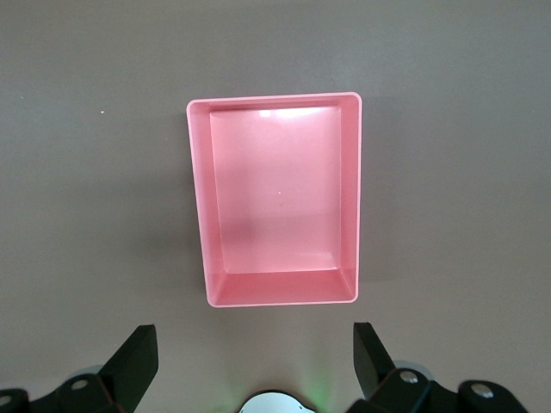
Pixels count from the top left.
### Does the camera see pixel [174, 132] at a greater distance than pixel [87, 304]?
Nope

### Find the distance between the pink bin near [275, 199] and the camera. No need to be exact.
Around 59cm

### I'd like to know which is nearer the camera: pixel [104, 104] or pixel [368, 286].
Pixel [104, 104]

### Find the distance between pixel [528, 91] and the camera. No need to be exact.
Around 54cm

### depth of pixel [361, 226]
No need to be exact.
Around 60cm

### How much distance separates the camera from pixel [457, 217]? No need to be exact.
Around 60cm

